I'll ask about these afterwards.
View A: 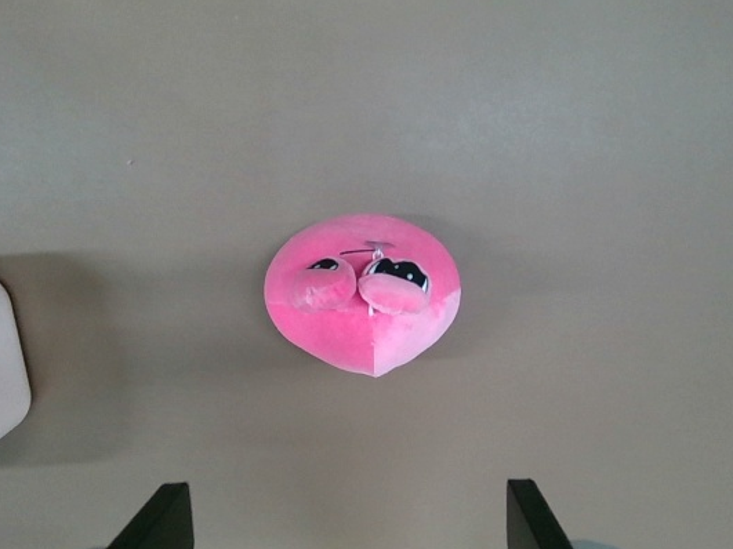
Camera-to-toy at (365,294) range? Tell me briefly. About 16.4 inches from the camera.
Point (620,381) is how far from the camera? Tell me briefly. 23.2 inches or so.
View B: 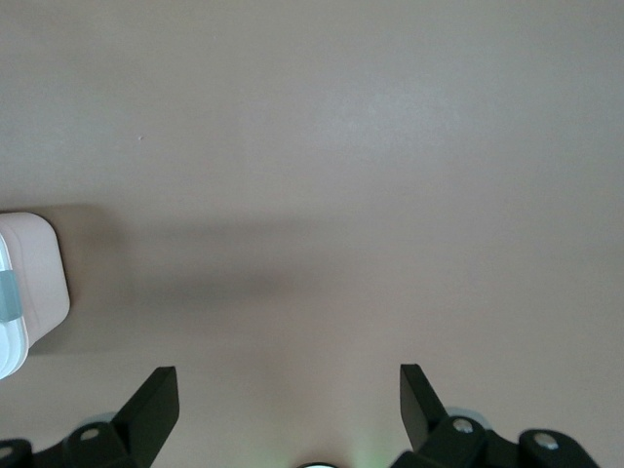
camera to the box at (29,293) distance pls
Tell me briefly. Maybe 20.3 inches.
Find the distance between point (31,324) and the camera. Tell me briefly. I'd say 20.2 inches.
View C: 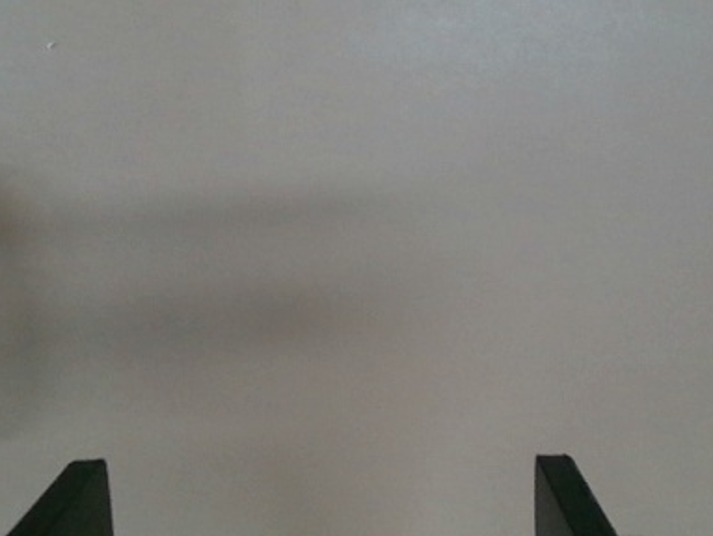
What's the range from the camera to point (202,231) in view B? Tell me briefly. Its depth is about 23.9 inches.
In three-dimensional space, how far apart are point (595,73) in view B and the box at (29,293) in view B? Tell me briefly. roughly 33.9 inches
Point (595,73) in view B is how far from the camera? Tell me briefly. Looks like 21.4 inches.
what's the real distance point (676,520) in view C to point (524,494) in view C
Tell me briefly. Around 5.6 inches, point to point.
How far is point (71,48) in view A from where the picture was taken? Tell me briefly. That's 22.4 inches.
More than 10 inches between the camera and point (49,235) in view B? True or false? true
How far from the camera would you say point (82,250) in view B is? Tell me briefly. The camera is 24.3 inches from point (82,250) in view B.
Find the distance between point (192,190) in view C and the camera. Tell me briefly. The camera is 24.2 inches from point (192,190) in view C.
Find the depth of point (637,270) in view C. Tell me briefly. Approximately 24.2 inches.
